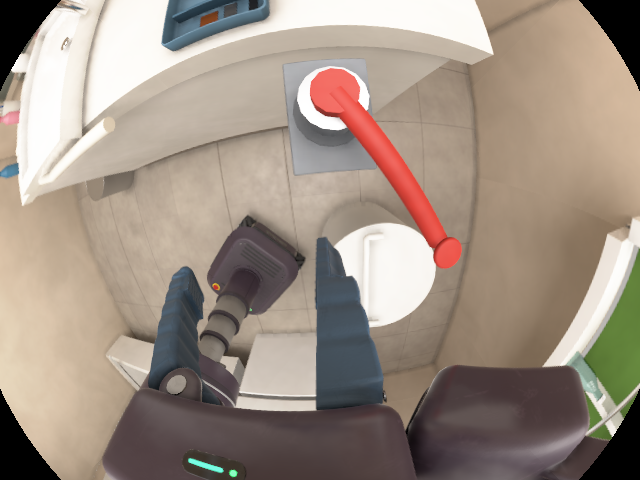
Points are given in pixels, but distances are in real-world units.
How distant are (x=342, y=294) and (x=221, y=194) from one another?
1.204m

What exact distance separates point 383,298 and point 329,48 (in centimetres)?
83.3

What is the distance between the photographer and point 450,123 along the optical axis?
3.118ft

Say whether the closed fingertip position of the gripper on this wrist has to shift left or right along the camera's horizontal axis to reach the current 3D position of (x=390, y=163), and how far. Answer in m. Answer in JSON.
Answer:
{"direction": "right", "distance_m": 0.051}

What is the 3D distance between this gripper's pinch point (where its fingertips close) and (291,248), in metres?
0.967

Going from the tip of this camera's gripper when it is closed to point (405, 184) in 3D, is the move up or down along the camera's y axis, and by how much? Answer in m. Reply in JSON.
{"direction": "up", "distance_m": 0.056}

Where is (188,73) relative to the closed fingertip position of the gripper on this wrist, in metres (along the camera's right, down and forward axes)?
(-0.191, -0.258, 0.007)

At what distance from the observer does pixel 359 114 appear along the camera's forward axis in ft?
0.416

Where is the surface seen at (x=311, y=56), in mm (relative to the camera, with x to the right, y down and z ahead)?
(-14, -294, 251)

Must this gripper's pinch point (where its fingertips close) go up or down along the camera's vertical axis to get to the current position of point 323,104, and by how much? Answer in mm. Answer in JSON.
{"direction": "up", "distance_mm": 108}

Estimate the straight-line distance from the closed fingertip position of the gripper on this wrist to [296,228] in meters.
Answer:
1.015

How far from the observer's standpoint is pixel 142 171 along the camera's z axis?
103.7cm

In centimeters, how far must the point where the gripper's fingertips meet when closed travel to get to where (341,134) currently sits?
12.2

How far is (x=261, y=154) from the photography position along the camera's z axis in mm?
1041

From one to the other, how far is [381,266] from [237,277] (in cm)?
67.2

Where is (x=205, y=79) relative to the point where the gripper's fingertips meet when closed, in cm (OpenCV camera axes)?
(-19.5, -29.0, 6.1)

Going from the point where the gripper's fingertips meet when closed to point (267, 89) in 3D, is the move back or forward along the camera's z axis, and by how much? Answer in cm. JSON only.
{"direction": "forward", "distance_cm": 18.7}

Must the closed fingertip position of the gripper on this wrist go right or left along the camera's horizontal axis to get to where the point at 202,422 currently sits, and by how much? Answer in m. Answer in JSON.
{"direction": "left", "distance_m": 0.033}

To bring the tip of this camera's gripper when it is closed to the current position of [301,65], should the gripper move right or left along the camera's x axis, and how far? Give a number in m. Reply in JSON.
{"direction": "left", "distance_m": 0.018}

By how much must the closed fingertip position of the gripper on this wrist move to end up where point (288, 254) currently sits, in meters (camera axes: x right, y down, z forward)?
(-0.161, 0.060, 0.893)
